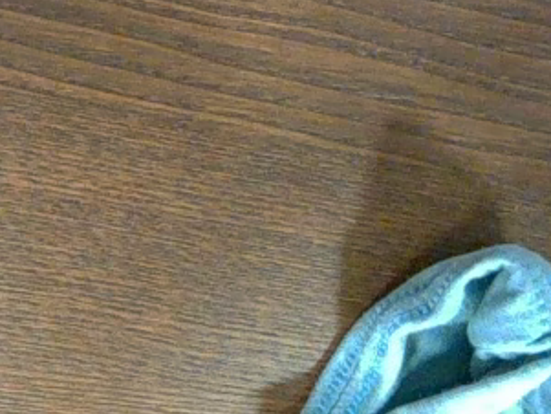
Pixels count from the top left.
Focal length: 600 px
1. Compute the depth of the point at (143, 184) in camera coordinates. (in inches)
Depth: 6.0 inches.
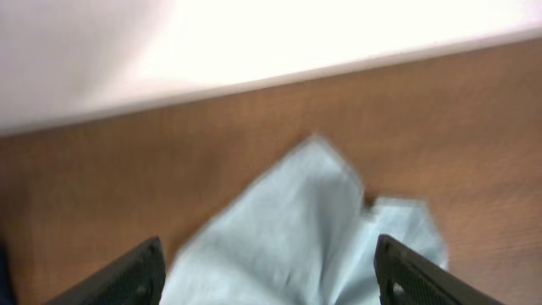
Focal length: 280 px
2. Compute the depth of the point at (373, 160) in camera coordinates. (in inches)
Depth: 7.9 inches.
